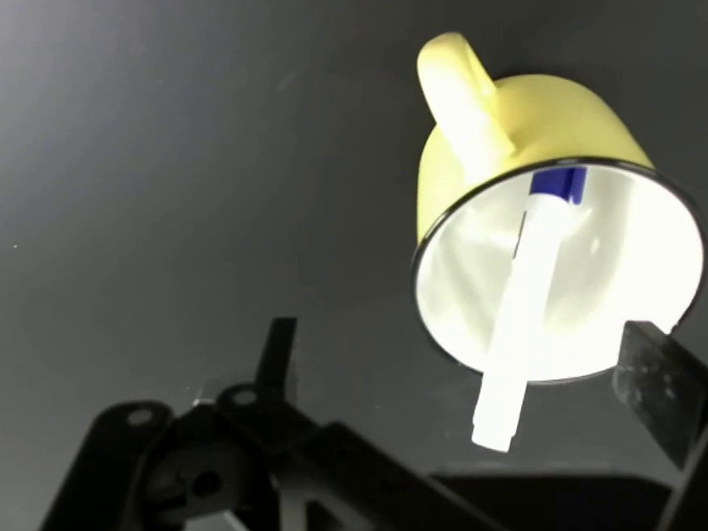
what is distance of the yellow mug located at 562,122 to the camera 199 millimetres or so.
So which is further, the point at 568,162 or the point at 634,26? The point at 634,26 is the more distant one.
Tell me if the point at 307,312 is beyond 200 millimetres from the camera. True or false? true
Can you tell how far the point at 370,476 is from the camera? Looks like 86 millimetres.
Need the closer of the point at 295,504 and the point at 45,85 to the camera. It looks like the point at 295,504 is nearer.
